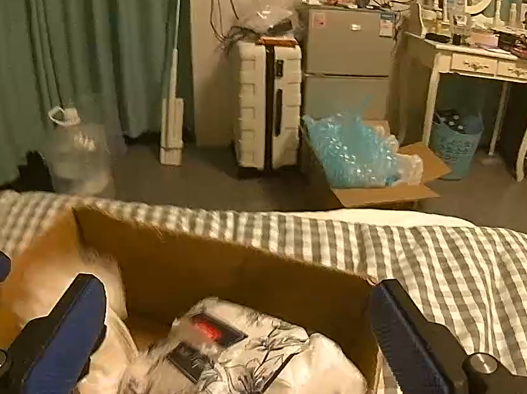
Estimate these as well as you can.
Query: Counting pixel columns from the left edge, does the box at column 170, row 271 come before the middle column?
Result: yes
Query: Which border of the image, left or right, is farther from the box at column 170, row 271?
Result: right
